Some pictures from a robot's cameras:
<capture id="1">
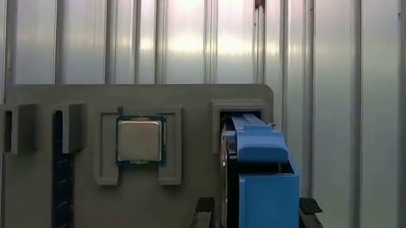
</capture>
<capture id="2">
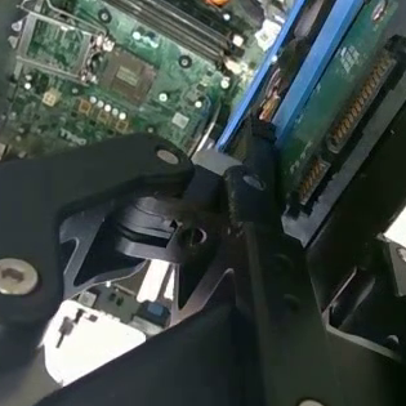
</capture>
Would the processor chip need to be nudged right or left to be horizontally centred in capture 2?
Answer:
right
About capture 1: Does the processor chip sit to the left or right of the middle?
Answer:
left
